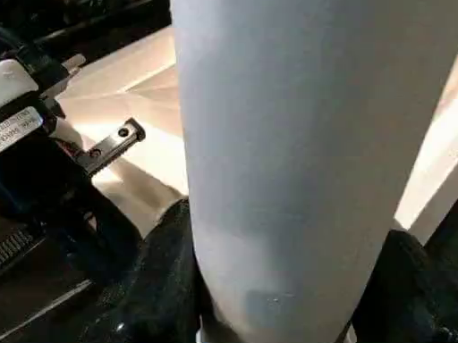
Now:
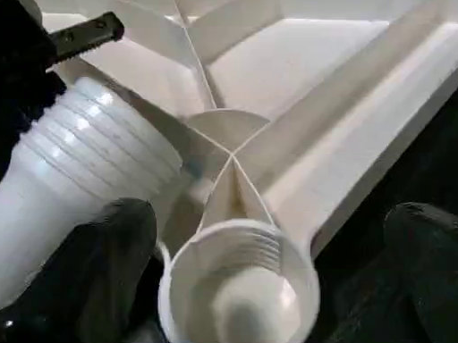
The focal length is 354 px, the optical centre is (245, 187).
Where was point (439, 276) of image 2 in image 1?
on the gripper
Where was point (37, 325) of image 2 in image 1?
on the gripper
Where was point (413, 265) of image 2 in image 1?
on the gripper
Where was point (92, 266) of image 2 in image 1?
on the gripper
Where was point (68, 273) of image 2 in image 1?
on the gripper
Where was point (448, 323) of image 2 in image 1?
on the gripper
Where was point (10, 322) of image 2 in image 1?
on the gripper
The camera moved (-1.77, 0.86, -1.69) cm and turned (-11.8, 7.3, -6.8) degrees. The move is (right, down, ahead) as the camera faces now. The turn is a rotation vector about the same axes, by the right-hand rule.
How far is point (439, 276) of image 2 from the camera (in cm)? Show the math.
Match in image 1: it moves with the camera, so can't triangulate
Estimated depth ≈ 7.5 cm
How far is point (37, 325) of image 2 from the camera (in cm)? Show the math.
Match in image 1: it moves with the camera, so can't triangulate
Estimated depth ≈ 5.3 cm
